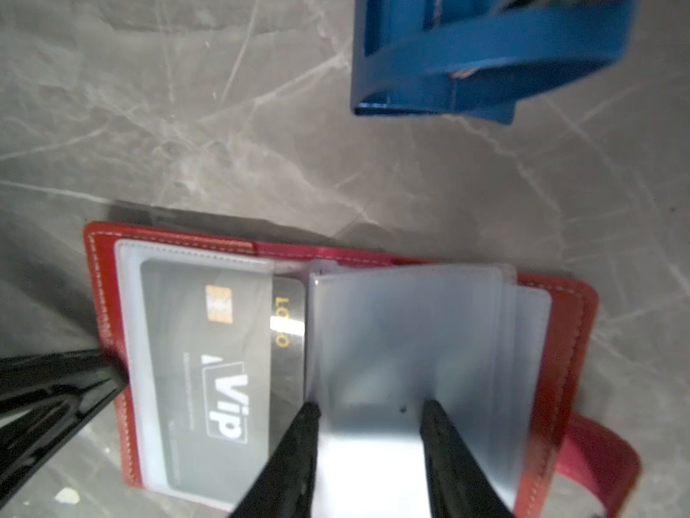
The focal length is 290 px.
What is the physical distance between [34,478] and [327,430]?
153 mm

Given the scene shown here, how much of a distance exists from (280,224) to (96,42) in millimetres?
76

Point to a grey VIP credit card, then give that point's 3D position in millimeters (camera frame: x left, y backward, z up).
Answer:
[203, 341], at (49, -104, -27)

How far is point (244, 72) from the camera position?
0.09 metres

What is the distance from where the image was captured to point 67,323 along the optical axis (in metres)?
0.12

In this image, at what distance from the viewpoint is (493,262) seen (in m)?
0.09

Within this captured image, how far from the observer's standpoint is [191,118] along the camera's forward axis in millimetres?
92

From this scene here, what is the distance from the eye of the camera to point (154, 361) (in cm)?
11.0

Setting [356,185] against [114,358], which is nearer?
[356,185]

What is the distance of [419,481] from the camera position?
98 mm

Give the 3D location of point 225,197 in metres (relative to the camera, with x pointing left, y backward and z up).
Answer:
(0.038, -0.096, 0.019)

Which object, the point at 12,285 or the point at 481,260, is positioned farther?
the point at 12,285

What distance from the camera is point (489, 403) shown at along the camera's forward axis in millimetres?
89

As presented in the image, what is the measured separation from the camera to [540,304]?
0.08m

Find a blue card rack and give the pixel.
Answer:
[472, 44]

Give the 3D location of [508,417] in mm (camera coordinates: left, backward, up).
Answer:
(-51, -90, -46)

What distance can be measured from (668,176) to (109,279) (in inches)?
6.83

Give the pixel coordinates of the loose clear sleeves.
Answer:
(406,336)

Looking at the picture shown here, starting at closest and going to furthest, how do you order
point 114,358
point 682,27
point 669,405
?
point 682,27
point 669,405
point 114,358

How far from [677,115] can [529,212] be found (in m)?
0.04
